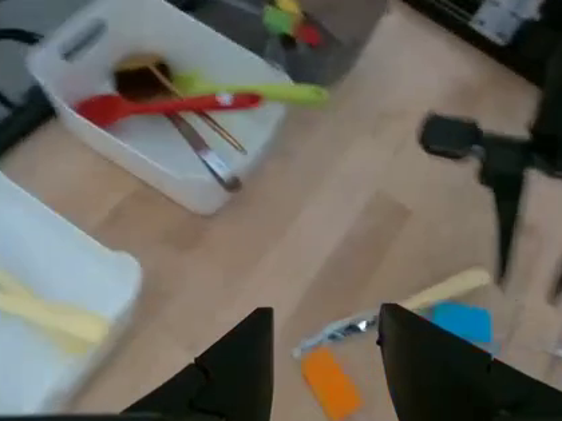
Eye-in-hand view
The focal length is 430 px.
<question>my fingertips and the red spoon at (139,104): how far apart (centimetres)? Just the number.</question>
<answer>35.0</answer>
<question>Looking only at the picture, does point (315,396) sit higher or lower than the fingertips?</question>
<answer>lower</answer>
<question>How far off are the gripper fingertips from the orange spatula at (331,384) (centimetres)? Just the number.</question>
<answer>27.5</answer>
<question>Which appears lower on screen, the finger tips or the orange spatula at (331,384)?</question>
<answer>the orange spatula at (331,384)</answer>
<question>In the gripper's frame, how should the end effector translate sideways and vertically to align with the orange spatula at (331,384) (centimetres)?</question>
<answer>right 3.0 / down 17.9</answer>
